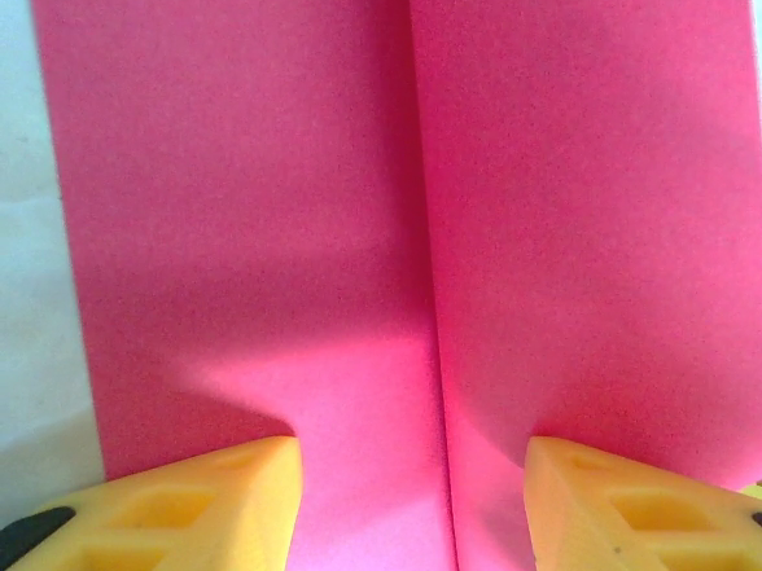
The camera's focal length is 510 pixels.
Input: how about the paper near [245, 215], up or down from the gripper axis in the gripper cam?
[A] up
[B] down
Output: A
Input: Does the paper near [245, 215] appear on the right-hand side relative to the gripper?
[A] No
[B] Yes
Output: A
